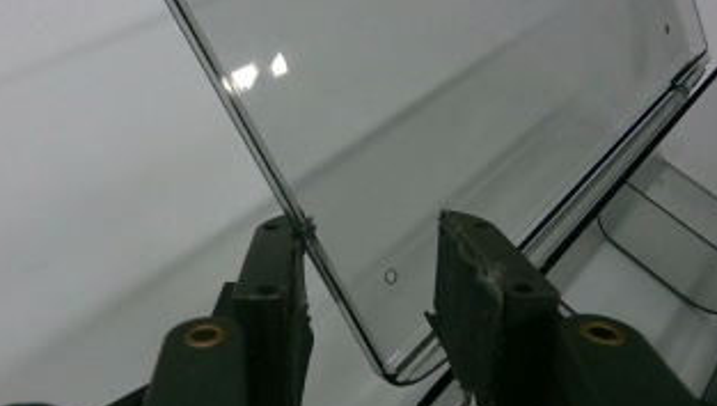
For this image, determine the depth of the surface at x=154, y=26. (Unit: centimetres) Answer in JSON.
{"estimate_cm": 22.1}
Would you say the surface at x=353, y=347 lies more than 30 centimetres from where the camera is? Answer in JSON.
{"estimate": false}
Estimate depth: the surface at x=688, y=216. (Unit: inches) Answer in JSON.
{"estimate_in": 8.2}
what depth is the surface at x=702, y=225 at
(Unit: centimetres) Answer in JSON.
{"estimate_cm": 20.8}
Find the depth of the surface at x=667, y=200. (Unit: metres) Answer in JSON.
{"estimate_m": 0.212}
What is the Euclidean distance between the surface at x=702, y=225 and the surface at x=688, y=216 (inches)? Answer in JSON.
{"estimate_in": 0.2}
